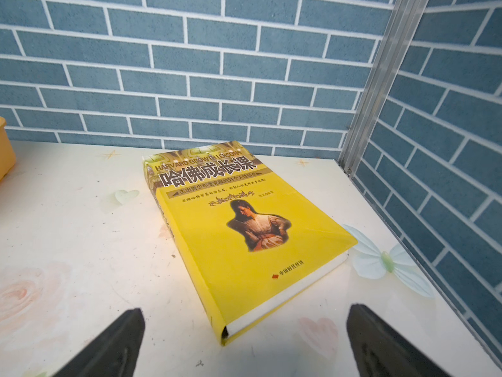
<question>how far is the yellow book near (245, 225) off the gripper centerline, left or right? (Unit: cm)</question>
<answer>0.5 cm to the right</answer>
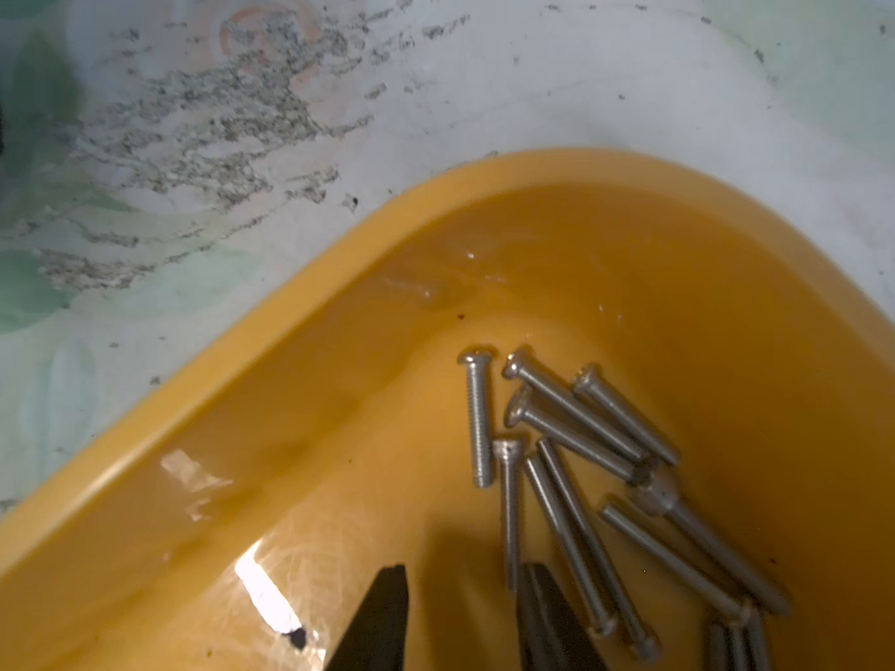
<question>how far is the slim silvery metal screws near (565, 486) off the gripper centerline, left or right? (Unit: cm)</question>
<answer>3.0 cm to the right</answer>
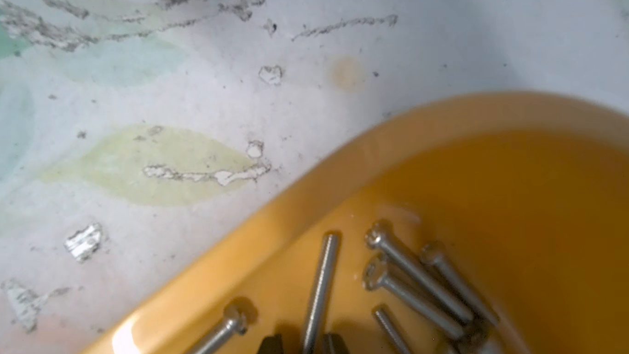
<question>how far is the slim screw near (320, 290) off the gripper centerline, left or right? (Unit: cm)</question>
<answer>0.7 cm to the right</answer>
